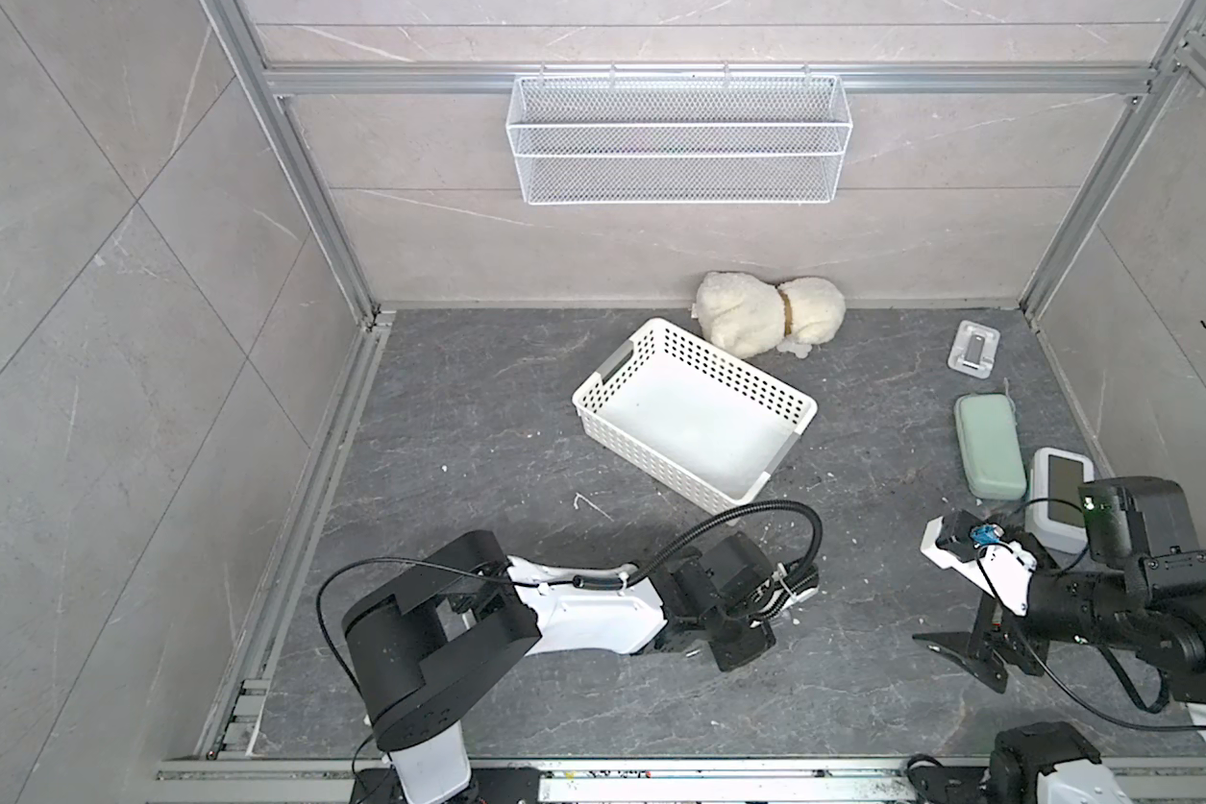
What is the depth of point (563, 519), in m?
0.977
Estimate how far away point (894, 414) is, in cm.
108.9
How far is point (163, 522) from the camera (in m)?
0.784
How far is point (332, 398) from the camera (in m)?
1.179
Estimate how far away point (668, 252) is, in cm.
118.6
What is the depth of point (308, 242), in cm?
109.8
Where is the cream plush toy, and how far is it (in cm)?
(746, 315), 108.8 cm
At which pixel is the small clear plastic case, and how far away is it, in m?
(975, 343), 1.159 m
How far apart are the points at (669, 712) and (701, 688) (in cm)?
4.7
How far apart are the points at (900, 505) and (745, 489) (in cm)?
24.3
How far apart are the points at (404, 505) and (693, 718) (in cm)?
48.9
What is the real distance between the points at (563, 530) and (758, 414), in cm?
33.7
